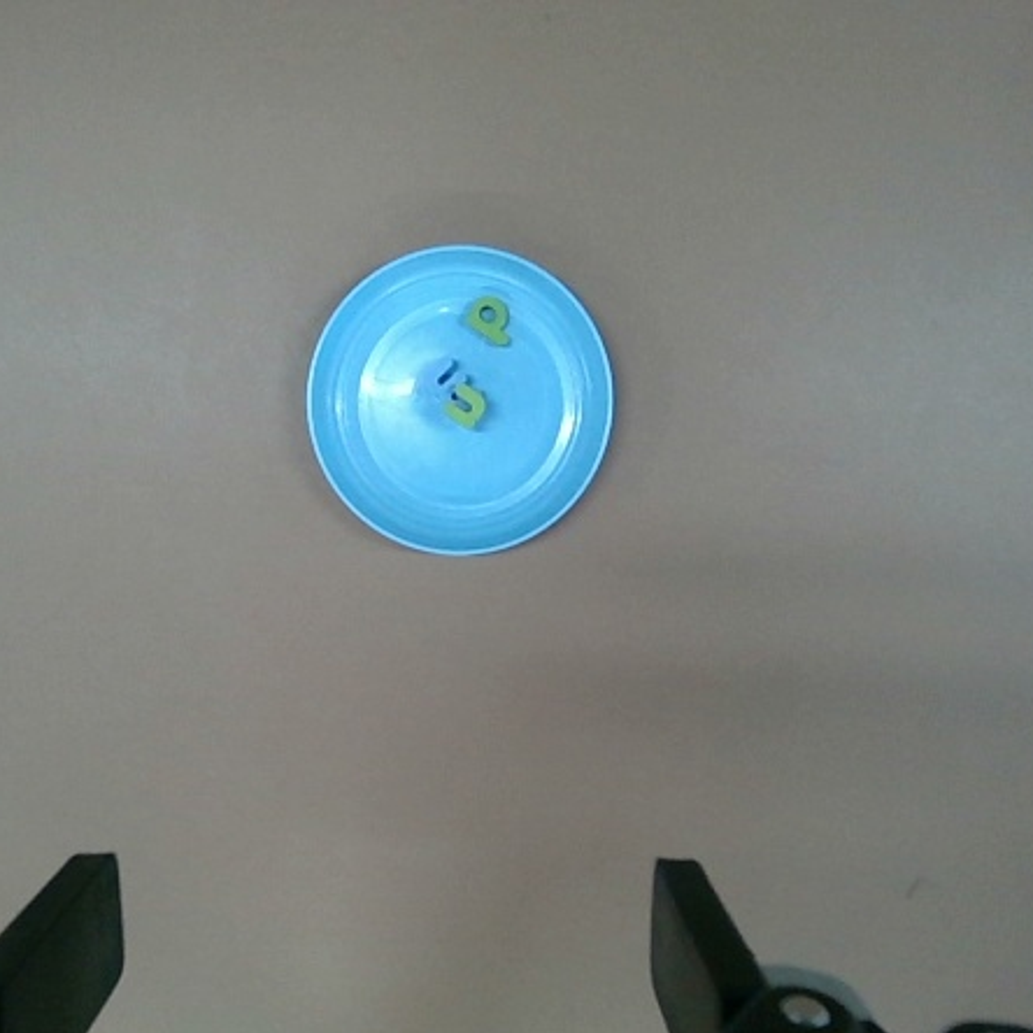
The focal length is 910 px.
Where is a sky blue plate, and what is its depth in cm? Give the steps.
Pixel: (389, 468)
Edges: (460, 247), (460, 554)
Size in the image = 554 - 247 = 307 px
Physical size ≈ 20.0 cm
Distance = focal length · physical size / size in the image = 910 · 20.0 / 307 = 59.3 cm
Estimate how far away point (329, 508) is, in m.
0.63
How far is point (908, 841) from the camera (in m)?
0.66
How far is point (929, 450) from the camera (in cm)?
61.5
